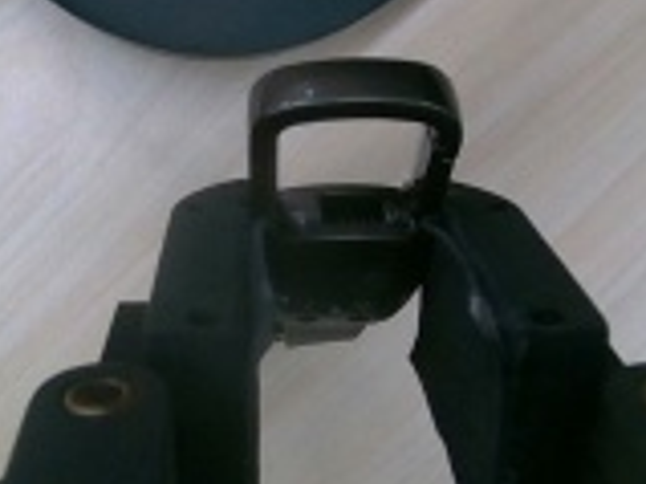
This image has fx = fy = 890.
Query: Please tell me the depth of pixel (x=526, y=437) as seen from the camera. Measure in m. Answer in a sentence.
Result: The depth of pixel (x=526, y=437) is 0.081 m.
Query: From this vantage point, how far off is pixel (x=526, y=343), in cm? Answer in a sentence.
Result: The range from the camera to pixel (x=526, y=343) is 7.8 cm.
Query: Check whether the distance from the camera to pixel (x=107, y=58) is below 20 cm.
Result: no
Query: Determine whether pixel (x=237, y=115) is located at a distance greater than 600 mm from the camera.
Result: no
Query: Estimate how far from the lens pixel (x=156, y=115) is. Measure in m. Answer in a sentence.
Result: From the viewpoint of this photo, pixel (x=156, y=115) is 0.252 m away.
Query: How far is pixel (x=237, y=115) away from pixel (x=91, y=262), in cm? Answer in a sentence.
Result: Between pixel (x=237, y=115) and pixel (x=91, y=262), the distance is 6.1 cm.
